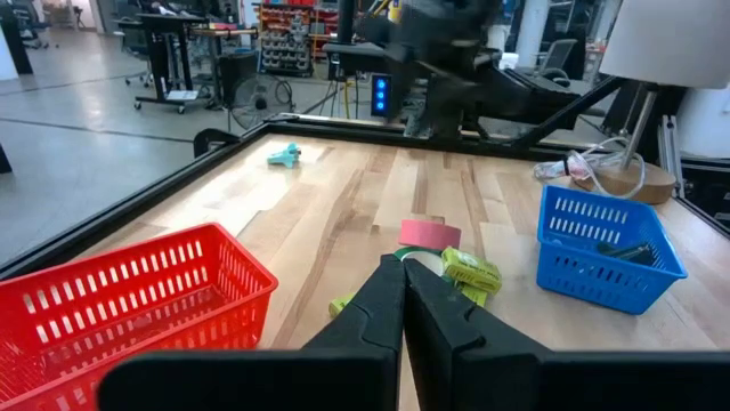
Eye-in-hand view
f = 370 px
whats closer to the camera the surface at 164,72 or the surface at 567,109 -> surface at 567,109
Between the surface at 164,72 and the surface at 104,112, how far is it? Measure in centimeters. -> 66
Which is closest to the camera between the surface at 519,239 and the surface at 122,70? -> surface at 519,239
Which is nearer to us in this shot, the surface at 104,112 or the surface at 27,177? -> surface at 27,177
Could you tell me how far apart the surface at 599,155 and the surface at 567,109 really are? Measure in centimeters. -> 16
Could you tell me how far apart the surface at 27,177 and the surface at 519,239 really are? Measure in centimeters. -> 284
